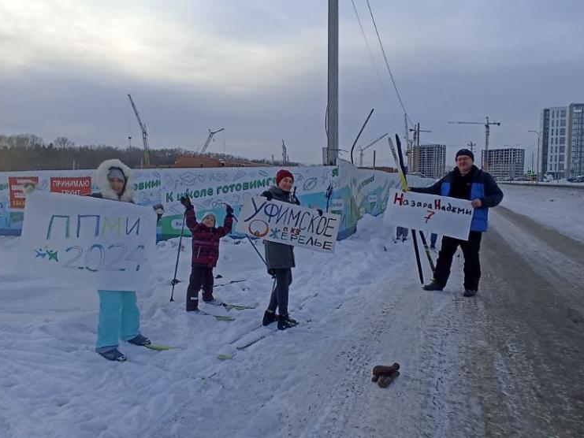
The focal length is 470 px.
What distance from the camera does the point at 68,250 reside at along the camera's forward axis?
171 inches

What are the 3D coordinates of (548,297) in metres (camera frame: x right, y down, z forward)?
(3.56, 1.09, 6.45)

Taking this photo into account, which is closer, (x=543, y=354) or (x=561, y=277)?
(x=543, y=354)

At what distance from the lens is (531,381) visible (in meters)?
3.78

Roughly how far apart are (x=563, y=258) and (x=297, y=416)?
28.3 ft

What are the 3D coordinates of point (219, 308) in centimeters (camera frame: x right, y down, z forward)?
(-94, 116, 609)

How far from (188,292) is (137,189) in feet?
24.7

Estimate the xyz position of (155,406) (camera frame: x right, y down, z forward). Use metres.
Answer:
(-0.99, 1.36, 3.40)

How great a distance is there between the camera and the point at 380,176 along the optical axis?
18.4 meters

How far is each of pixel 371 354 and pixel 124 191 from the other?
9.44 ft

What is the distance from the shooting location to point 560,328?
5105 mm

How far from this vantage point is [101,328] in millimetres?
4336

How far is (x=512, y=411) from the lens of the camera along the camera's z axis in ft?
10.9

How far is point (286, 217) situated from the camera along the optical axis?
18.0 ft

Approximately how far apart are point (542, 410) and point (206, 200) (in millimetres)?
10162

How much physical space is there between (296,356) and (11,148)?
66.7m

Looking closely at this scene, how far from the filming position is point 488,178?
6.71m

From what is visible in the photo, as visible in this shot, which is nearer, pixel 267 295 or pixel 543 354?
pixel 543 354

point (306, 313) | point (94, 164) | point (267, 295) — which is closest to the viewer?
point (306, 313)

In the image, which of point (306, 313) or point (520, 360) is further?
point (306, 313)

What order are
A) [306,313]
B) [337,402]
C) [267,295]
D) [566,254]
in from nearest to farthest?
[337,402] < [306,313] < [267,295] < [566,254]

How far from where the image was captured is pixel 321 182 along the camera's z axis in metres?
12.0

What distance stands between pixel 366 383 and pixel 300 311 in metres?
2.13
